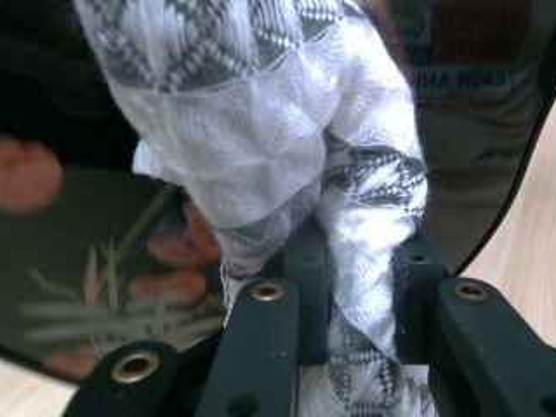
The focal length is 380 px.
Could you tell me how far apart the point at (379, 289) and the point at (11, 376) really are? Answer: 16.7 centimetres
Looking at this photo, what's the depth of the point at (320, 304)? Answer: 7.7 centimetres
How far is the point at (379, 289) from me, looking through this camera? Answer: 7.7 centimetres
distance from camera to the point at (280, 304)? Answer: 6.8 centimetres
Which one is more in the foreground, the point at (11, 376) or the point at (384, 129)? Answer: the point at (384, 129)
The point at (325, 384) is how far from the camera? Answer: 7.9 centimetres
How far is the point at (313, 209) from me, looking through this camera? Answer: 8.9 centimetres
